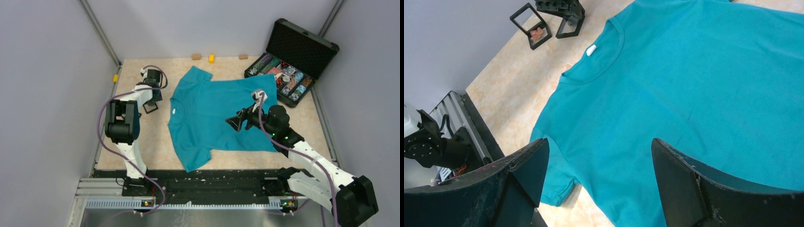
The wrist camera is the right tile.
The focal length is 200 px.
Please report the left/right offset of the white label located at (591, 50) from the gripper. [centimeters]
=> left by 2.3 cm
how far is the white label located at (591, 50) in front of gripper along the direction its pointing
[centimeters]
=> roughly 32.3 cm
